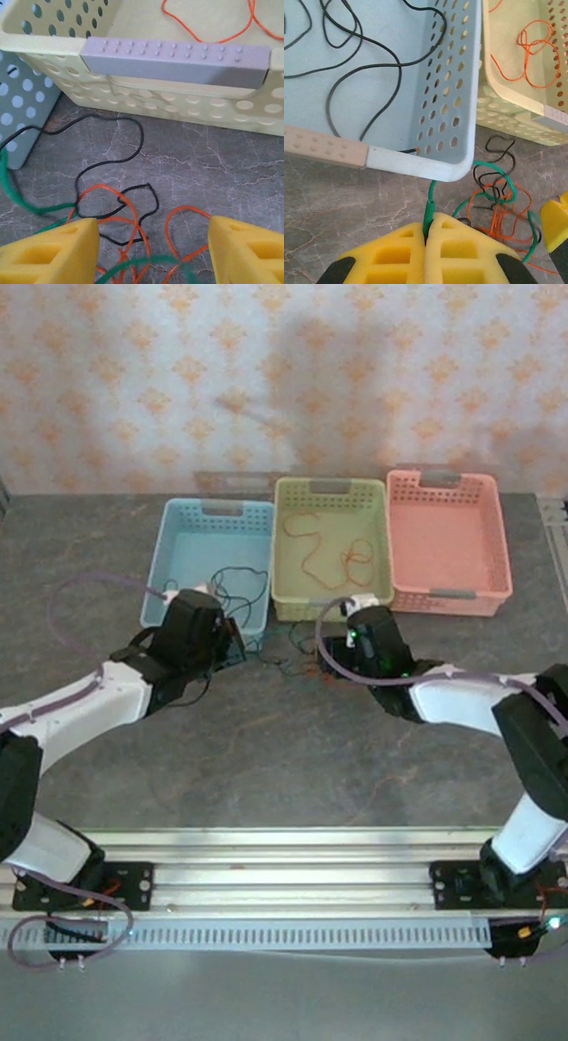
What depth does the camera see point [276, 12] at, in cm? 18.8cm
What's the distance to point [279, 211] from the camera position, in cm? 13.4cm
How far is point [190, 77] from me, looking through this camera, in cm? 9.6cm
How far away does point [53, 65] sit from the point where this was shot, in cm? 14.2cm
